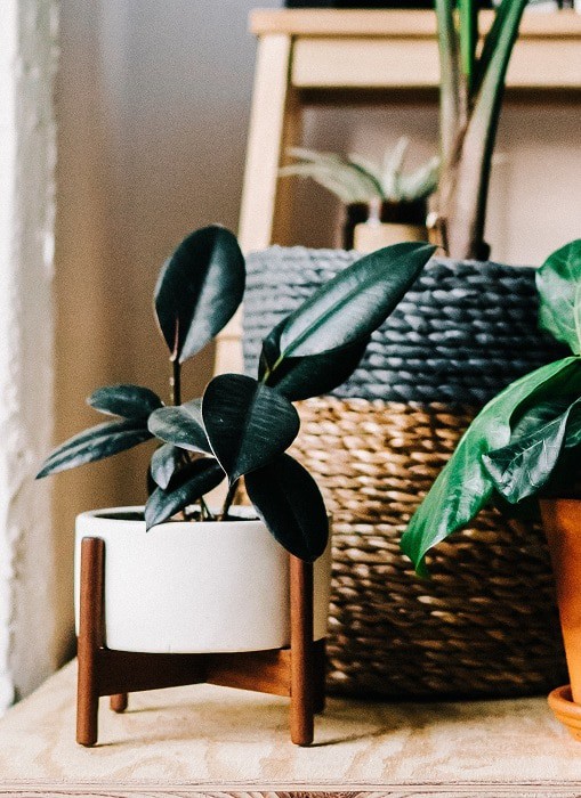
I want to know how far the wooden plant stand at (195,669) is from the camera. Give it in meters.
0.951m
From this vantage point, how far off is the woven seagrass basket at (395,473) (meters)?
0.985m
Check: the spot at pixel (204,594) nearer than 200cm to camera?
yes
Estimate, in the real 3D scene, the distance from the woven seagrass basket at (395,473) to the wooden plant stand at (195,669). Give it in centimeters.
19.5cm
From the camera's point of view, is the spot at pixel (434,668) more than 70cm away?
yes
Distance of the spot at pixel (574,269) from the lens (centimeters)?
90.2cm
